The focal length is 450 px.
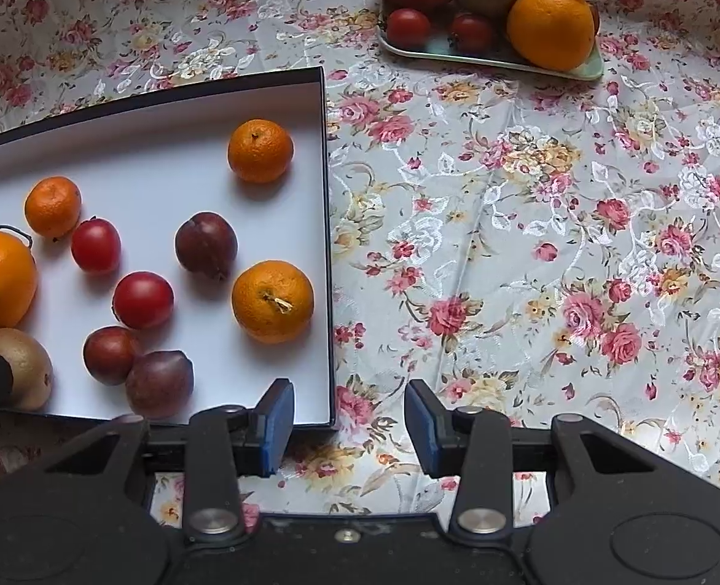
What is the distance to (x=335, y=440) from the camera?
0.730 ft

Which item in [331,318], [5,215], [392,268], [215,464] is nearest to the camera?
[215,464]

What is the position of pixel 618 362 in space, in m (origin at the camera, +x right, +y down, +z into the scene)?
(0.147, 0.041, 0.230)

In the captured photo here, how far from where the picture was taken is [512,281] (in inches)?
9.83

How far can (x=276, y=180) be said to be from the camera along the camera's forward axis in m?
0.276

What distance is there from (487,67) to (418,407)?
294 mm

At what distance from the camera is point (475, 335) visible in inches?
9.48

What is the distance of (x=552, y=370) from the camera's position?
0.759ft

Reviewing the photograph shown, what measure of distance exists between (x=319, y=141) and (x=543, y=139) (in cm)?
15.2

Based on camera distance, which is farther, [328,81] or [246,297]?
[328,81]

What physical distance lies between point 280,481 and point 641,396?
20.3 centimetres

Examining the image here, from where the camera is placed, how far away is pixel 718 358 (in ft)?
0.735

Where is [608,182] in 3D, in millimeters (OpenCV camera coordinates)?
(167, -73, 269)

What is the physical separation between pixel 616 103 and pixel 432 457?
322mm

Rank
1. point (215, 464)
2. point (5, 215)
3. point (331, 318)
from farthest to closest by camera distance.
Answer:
point (5, 215) → point (331, 318) → point (215, 464)

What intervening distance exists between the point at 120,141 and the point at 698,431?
434mm

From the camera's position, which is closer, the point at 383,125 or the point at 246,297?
the point at 246,297

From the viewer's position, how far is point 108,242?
0.805 ft

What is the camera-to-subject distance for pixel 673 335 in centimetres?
23.2

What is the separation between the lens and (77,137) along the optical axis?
28.3 cm

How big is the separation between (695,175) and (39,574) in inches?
15.45

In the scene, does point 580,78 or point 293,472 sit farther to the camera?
point 580,78

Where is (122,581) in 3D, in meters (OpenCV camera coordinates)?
(-0.028, 0.035, 0.041)
